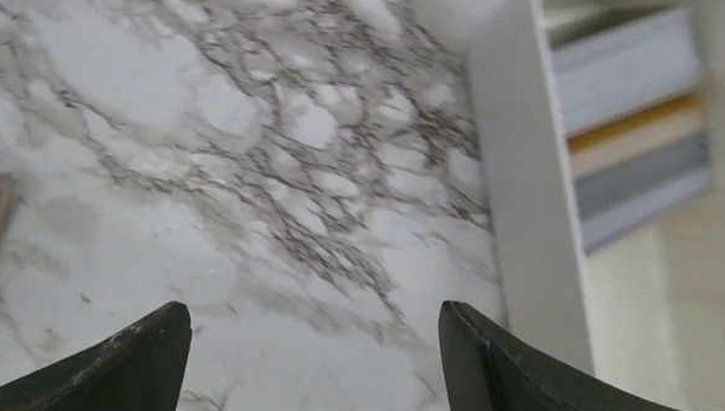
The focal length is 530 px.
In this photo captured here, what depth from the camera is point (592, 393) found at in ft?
0.27

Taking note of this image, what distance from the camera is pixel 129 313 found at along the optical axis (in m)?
0.25

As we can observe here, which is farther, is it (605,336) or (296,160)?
(605,336)

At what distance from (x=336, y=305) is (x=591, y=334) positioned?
4.75 inches

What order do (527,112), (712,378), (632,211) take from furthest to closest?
(712,378) > (632,211) > (527,112)

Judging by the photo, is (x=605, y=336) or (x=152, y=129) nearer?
(x=152, y=129)

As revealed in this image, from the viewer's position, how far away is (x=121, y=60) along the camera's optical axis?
0.26 m

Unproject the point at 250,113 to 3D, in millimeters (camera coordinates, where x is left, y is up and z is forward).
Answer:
(56, 45, 268)

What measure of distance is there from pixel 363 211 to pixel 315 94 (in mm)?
64

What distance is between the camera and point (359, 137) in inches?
10.92

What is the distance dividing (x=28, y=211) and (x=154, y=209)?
0.06 meters

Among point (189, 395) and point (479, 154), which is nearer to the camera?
point (189, 395)

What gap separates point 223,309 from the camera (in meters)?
0.26

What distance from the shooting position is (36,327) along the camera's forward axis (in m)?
0.24

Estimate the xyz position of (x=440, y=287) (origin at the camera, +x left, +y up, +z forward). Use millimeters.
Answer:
(-41, -43, 280)

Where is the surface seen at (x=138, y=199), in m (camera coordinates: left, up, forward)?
(0.109, 0.003, 0.255)

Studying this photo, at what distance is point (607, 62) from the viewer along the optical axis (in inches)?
9.63

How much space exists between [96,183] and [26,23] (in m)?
0.08

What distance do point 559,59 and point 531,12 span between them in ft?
0.12

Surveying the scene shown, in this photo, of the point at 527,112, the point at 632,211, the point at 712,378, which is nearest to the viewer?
the point at 527,112

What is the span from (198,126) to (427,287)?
142 mm

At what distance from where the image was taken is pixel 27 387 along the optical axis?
0.08 metres

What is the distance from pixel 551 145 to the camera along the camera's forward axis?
0.707 feet
